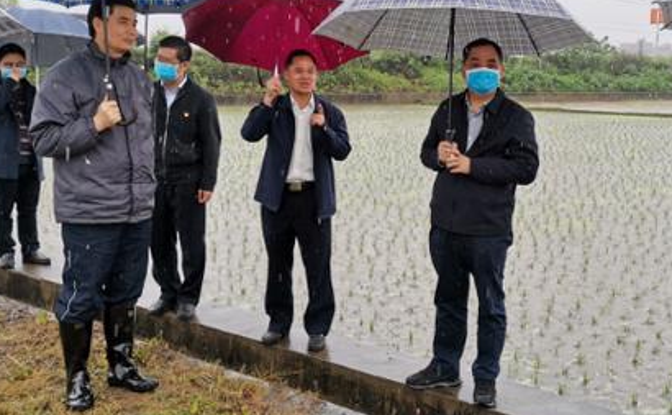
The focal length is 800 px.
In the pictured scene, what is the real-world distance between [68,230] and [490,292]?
1814mm

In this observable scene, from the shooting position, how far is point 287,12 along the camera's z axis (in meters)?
4.07

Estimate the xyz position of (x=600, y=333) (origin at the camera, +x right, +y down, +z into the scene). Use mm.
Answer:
(1692, 806, 5092)

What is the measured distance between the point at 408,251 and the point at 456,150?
407 cm

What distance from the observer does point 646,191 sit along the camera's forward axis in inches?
421

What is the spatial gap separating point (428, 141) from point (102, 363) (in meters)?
1.98

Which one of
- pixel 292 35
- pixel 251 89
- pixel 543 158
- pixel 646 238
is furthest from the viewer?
pixel 251 89

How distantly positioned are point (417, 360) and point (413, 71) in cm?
3390

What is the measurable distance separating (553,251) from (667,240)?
4.58ft

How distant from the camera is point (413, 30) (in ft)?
13.0

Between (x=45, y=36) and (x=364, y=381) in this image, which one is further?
(x=45, y=36)

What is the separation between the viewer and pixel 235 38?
4.21 meters

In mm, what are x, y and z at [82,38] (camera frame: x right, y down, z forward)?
(-1987, -1329, 6360)

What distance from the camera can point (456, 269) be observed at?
11.6 feet

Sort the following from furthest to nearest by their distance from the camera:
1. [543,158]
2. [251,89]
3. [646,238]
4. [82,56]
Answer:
[251,89], [543,158], [646,238], [82,56]

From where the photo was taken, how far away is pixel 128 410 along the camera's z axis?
358cm

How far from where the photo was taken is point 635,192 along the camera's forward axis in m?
10.5

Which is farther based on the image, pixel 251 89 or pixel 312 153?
pixel 251 89

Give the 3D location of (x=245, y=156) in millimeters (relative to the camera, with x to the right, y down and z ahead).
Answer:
(-1631, -918, 14513)

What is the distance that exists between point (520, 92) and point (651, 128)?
558 inches

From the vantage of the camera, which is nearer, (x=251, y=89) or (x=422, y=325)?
(x=422, y=325)

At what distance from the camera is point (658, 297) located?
5.90 metres

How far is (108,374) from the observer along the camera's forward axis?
386 centimetres
